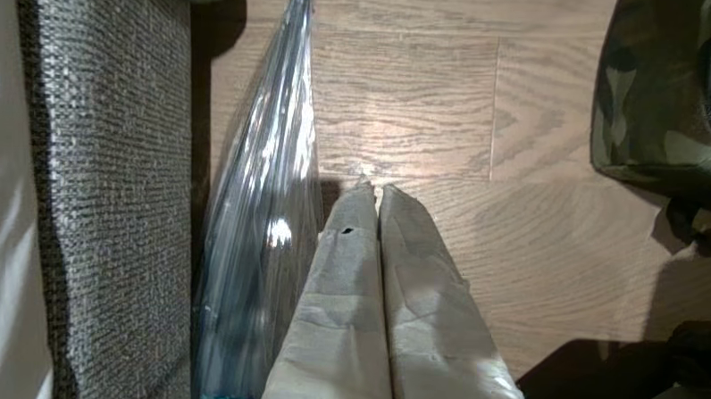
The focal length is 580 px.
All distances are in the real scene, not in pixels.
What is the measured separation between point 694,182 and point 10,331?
0.479 metres

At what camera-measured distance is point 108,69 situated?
0.904 ft

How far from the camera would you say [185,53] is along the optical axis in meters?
0.422

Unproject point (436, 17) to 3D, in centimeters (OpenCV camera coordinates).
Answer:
(7.3, -17.0, 56.0)

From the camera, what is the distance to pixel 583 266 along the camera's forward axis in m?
0.578

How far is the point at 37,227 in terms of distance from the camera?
228mm

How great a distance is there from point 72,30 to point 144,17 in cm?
9.0

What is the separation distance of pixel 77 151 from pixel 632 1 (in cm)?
49.0

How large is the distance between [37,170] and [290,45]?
12.92 inches

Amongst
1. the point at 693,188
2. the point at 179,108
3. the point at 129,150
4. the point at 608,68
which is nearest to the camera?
the point at 129,150

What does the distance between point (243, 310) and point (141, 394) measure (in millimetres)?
178

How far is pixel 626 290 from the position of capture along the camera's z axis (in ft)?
1.908

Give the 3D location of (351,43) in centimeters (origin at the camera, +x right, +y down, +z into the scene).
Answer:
(-0.7, -14.7, 55.8)

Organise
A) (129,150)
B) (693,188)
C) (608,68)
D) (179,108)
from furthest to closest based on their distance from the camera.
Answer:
(608,68)
(693,188)
(179,108)
(129,150)

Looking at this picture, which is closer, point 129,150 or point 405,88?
point 129,150

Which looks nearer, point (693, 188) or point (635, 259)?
point (693, 188)

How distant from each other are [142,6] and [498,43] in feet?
1.149

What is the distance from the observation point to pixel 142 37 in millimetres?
325

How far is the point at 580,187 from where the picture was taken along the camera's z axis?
574 mm

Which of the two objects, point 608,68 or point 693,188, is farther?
point 608,68

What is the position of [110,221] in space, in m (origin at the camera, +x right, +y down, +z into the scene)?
(-0.123, 0.011, 0.281)

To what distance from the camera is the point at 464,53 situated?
563 mm

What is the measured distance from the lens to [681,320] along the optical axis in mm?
586
